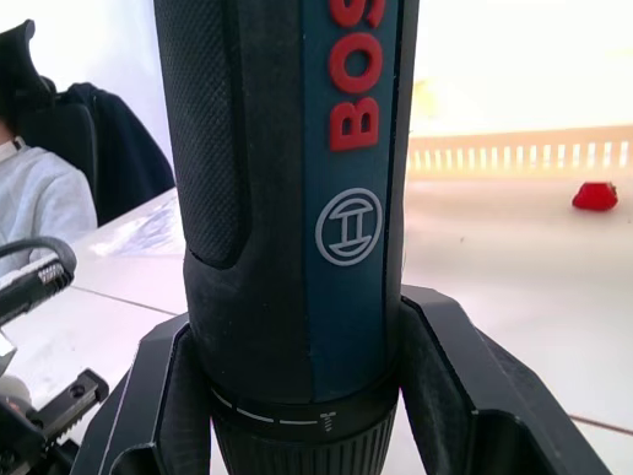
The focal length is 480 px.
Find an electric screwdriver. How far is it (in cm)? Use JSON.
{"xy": [288, 90], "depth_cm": 5.7}
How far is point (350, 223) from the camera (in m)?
0.065
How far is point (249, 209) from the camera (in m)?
0.063
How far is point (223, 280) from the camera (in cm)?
7.0
